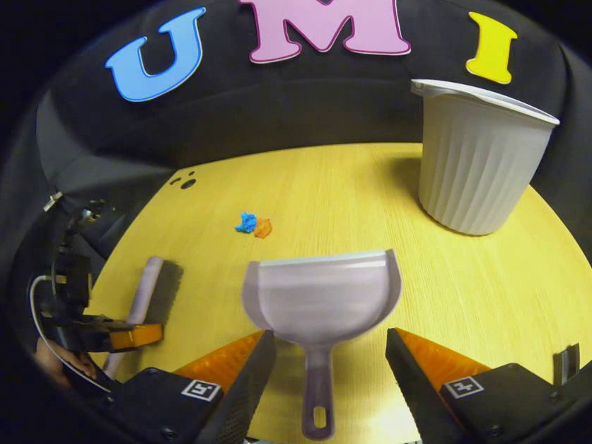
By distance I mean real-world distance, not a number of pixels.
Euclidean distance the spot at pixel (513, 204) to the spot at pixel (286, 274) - 35.0 centimeters.
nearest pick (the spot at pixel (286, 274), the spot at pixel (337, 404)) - The spot at pixel (337, 404).
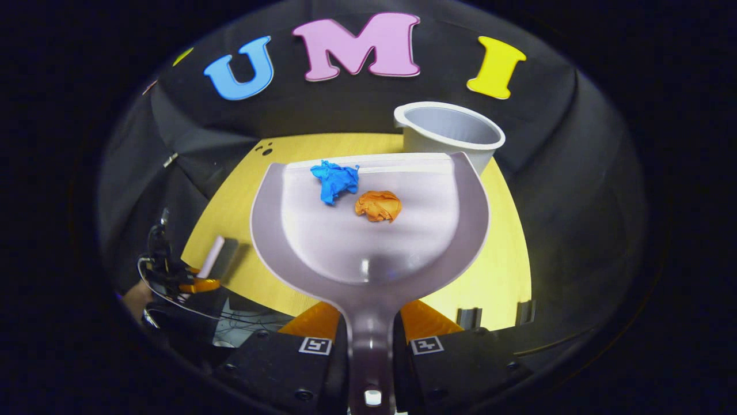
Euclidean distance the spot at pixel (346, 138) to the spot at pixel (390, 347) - 74.0 centimeters.
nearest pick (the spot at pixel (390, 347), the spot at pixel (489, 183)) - The spot at pixel (390, 347).
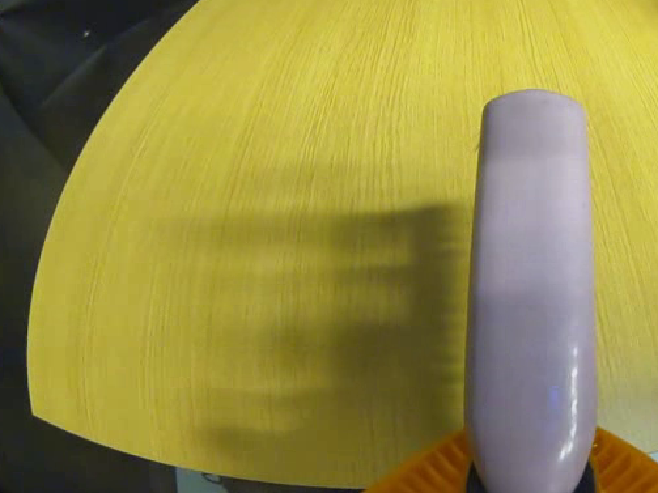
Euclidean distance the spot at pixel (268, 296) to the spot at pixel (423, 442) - 12.6 centimeters.
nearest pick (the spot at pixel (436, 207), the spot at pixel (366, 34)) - The spot at pixel (436, 207).
